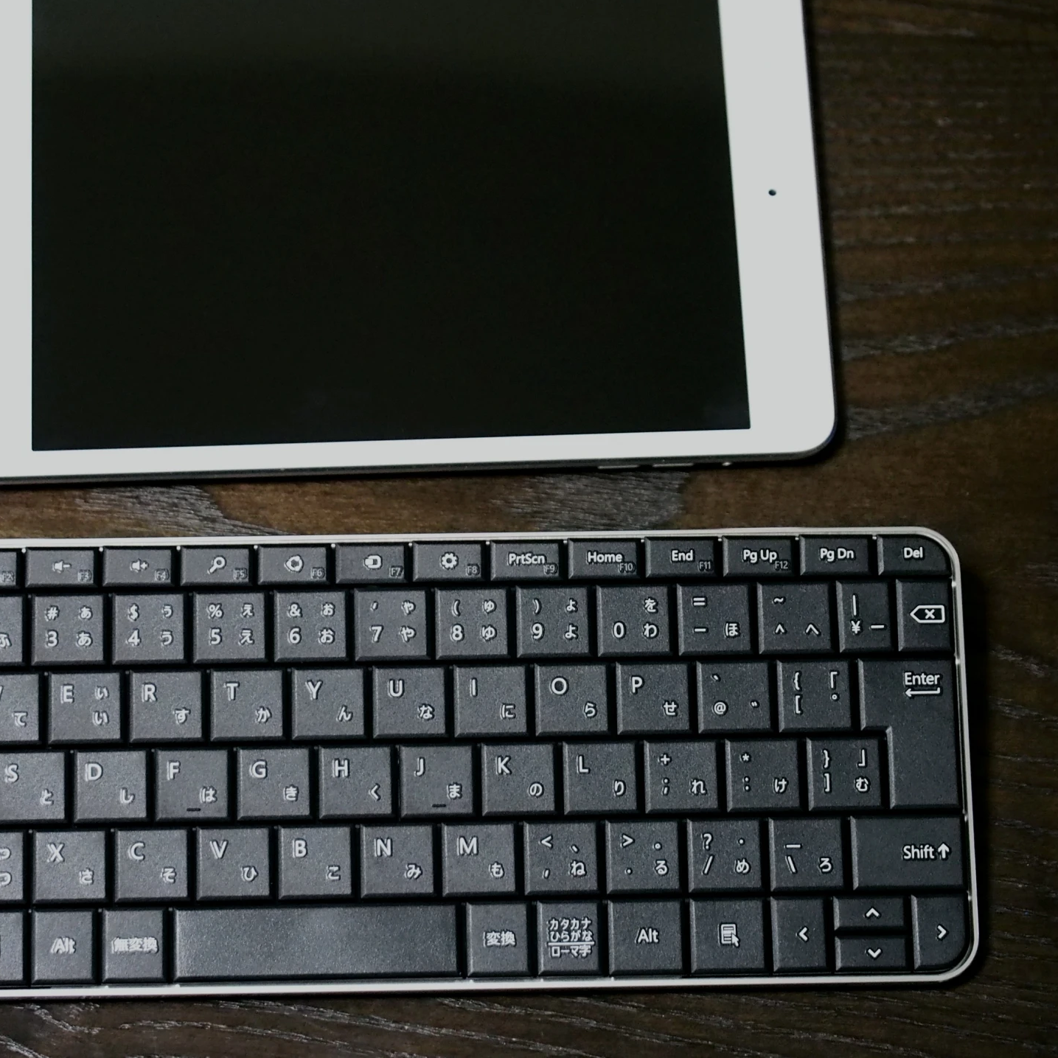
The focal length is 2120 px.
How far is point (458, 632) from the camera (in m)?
0.476
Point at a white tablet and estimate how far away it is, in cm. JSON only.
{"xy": [383, 217], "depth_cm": 49.2}
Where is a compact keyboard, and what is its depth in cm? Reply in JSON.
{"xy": [374, 762], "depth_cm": 47.2}
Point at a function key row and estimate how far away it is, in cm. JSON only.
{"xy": [382, 563], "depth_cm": 47.7}
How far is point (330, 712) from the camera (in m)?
0.473
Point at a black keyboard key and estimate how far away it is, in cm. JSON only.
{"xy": [314, 942], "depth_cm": 46.6}
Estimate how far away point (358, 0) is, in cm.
50.4
